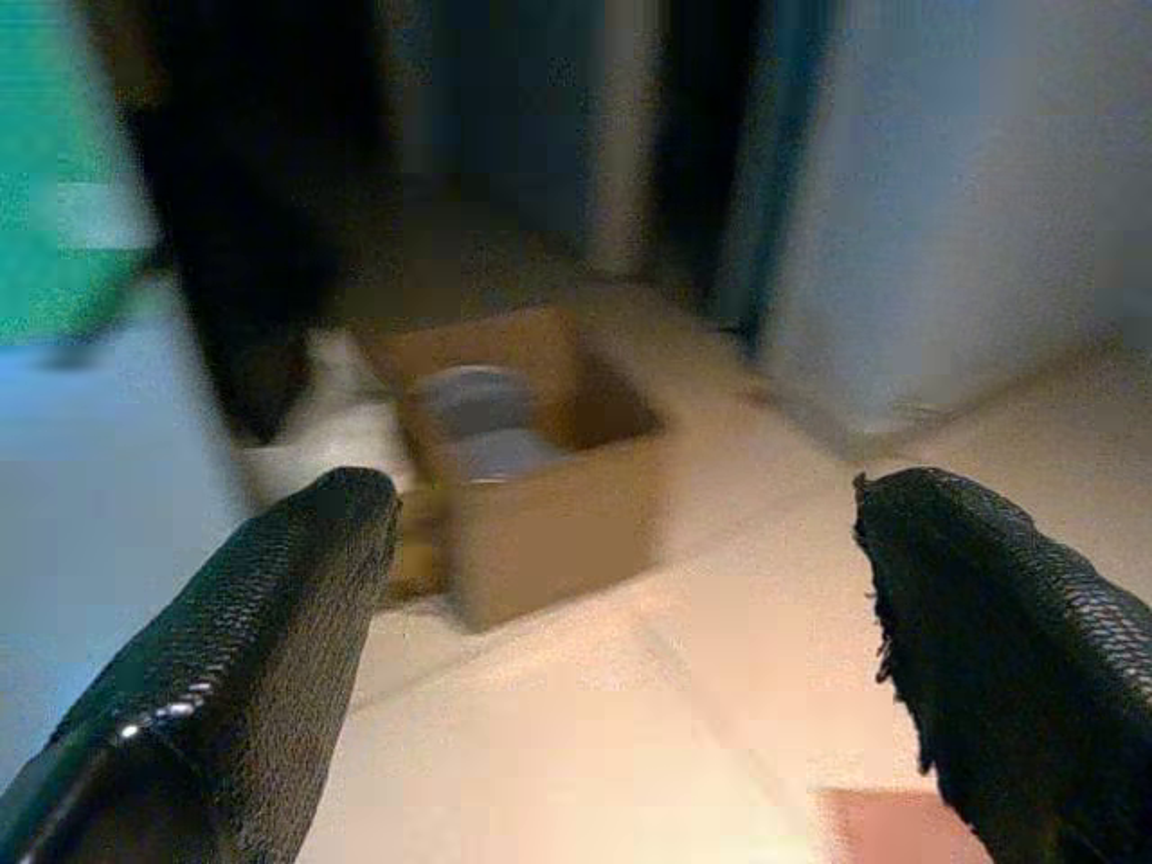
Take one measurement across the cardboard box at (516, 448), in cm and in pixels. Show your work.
Actual size ≈ 29.4 cm
Edge pixels: (433, 479), (648, 401)
Size in the image = sqrt((648 - 433)^2 + (479 - 401)^2) = 229 px
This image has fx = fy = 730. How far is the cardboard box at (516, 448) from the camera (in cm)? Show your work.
Distance = focal length * actual size / size in the image = 730 * 29.4 / 229 = 93.7 cm
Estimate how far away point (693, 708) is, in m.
0.887
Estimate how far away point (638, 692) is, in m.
0.899
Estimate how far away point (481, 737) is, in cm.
85.6
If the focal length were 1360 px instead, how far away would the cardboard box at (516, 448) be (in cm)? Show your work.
Distance = focal length * actual size / size in the image = 1360 * 29.4 / 229 = 174.6 cm
